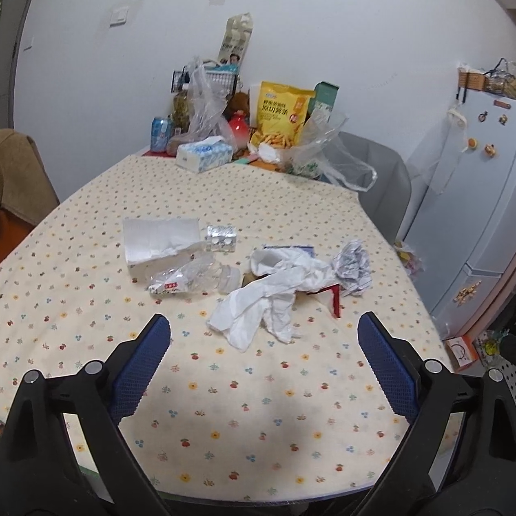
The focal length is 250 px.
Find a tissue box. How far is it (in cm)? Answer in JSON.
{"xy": [198, 158], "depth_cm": 57.5}
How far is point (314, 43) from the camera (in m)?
0.818
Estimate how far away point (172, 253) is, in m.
0.246
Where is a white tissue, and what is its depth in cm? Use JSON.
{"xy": [291, 270], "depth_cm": 24.7}
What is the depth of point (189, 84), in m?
0.680
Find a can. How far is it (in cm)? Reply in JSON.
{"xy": [161, 124], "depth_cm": 65.6}
